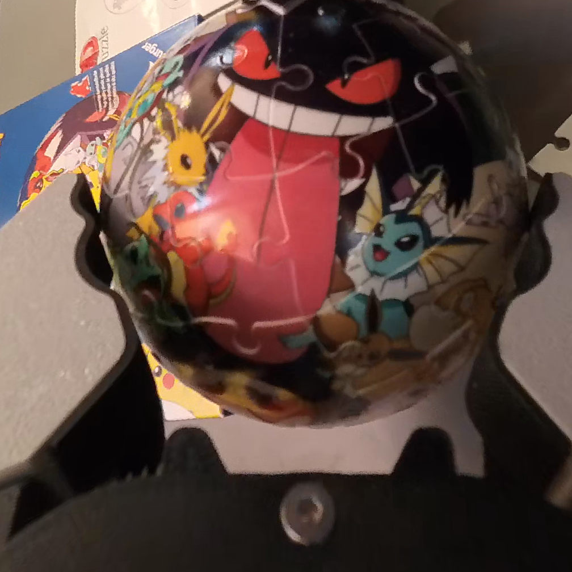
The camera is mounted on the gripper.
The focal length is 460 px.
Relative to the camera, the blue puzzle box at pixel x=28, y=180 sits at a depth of 27.3 centimetres.
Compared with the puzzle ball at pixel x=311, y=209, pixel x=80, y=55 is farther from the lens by 26.0 centimetres.
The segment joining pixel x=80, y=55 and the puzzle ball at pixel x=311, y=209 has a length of 35.5 centimetres.
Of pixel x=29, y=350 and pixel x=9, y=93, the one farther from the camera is pixel x=9, y=93.
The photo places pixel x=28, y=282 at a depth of 8.7 centimetres.
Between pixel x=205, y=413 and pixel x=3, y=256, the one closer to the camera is pixel x=3, y=256.
